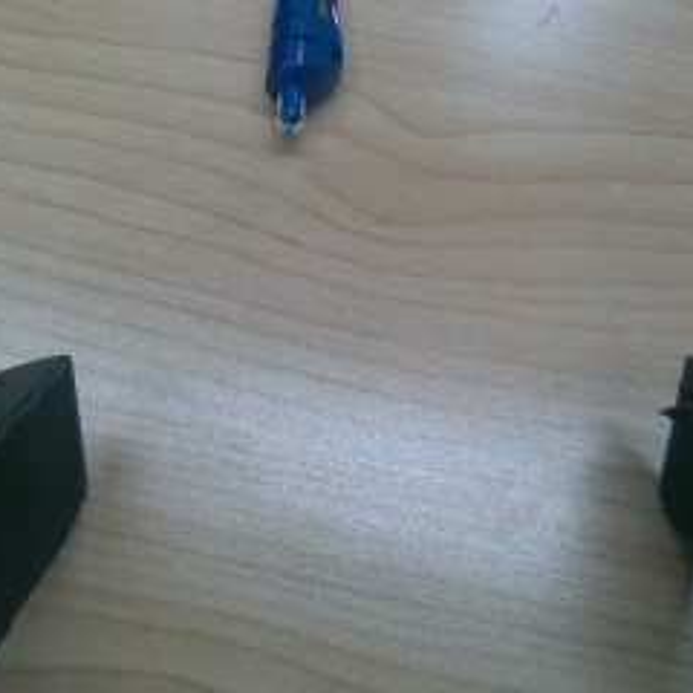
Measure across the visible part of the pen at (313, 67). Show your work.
True size ≈ 1.5 cm
Opposite edges: (269, 62), (341, 71)
Size in the image = sqrt((341 - 269)^2 + (71 - 62)^2) = 73 px
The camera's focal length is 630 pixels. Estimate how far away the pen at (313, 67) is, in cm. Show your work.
Depth = focal length * true size / size in the image = 630 * 1.5 / 73 = 12.9 cm
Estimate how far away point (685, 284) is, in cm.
11.7
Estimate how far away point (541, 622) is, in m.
0.09
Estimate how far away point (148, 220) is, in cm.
12.3
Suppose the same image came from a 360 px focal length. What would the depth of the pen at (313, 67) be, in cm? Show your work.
Depth = focal length * true size / size in the image = 360 * 1.5 / 73 = 7.4 cm
